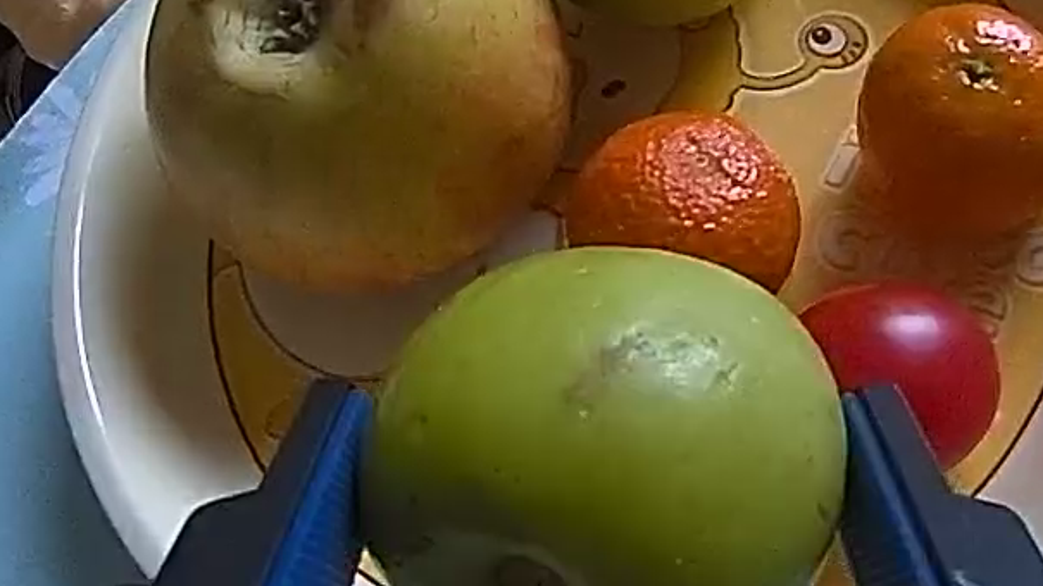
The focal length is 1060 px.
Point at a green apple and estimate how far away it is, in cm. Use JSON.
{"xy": [607, 440], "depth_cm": 9.7}
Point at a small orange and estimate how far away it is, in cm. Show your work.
Pixel: (693, 183)
Edge pixels: (585, 165), (800, 214)
Size in the image = √((800 − 585)² + (214 − 165)²) = 221 px
Actual size ≈ 3.4 cm
Depth = focal length × actual size / size in the image = 1060 × 3.4 / 221 = 16.3 cm
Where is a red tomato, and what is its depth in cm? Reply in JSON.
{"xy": [885, 331], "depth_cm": 14.2}
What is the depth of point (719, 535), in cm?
9.6
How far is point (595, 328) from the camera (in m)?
0.10
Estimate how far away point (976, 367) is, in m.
0.14
